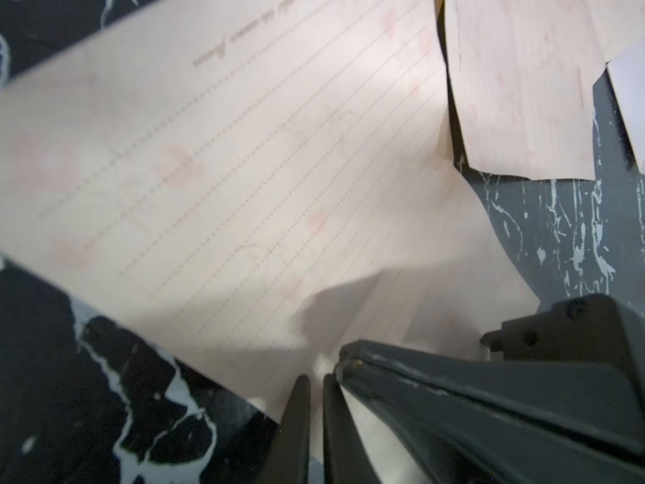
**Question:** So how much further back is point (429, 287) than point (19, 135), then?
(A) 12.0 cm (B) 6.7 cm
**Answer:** B

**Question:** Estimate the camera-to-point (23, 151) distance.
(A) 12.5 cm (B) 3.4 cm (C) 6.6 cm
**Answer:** C

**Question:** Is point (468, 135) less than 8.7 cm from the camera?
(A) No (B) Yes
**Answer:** A

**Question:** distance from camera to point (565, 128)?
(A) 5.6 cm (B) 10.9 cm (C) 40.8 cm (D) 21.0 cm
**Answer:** D

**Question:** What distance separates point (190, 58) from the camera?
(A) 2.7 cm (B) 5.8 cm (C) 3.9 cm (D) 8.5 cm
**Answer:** D

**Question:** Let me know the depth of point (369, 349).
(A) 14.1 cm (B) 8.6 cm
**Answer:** B

